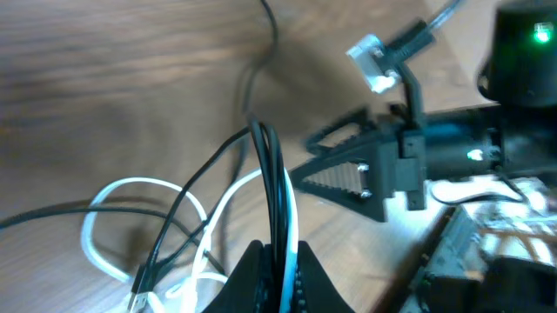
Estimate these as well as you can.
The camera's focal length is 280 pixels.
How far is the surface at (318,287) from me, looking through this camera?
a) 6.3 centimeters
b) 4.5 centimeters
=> a
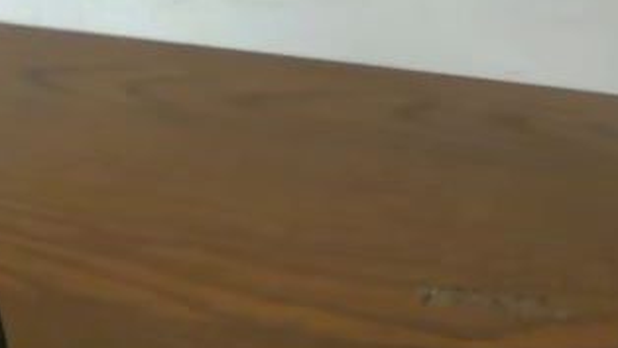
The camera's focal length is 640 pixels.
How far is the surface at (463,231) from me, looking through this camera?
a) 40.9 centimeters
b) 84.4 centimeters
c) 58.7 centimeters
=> a
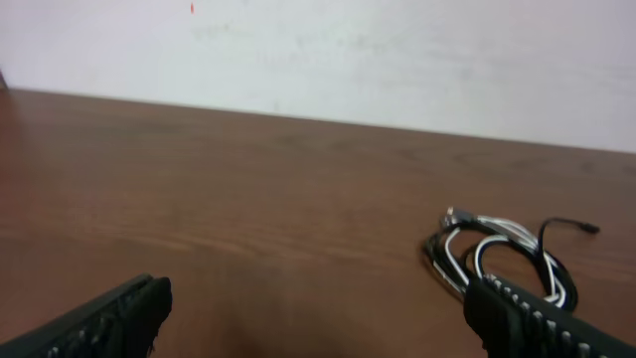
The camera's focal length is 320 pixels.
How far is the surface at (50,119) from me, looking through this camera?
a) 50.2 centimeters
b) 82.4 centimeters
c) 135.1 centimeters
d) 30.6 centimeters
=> a
